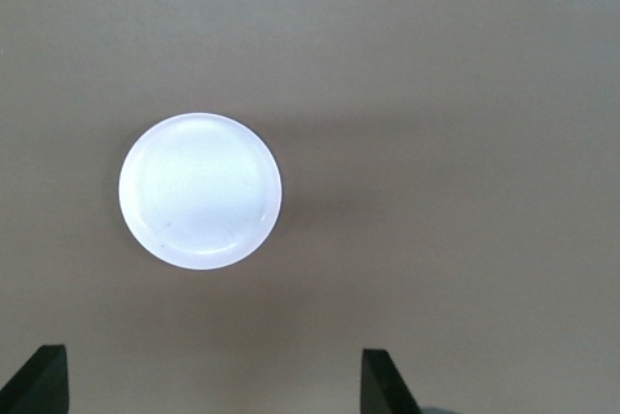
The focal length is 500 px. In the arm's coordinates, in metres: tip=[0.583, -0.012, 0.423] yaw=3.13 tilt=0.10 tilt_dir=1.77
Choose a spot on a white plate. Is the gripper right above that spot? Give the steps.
White plate: pixel (201, 191)
Going straight down, the gripper lands at: (231, 151)
Gap right in the picture ~ -0.035 m
Gap up in the picture ~ -0.046 m
Picture right, in the arm's axes = (cos(yaw), sin(yaw)) = (cos(3.13), sin(3.13)) = (-1.000, 0.012)
Picture up, in the arm's axes = (-sin(yaw), cos(yaw)) = (-0.012, -1.000)
Move = gap right * picture right + gap up * picture up = -0.035 * (-1.000, 0.012) + (-0.046) * (-0.012, -1.000) = (0.036, 0.046) m
Target = tip + move = (0.583, -0.012) + (0.036, 0.046) = (0.619, 0.034) m
Distance to move = sqrt(0.036**2 + 0.046**2) = 0.058 m
Lined up (within 0.02 m)? 0.058 >= 0.02, so no
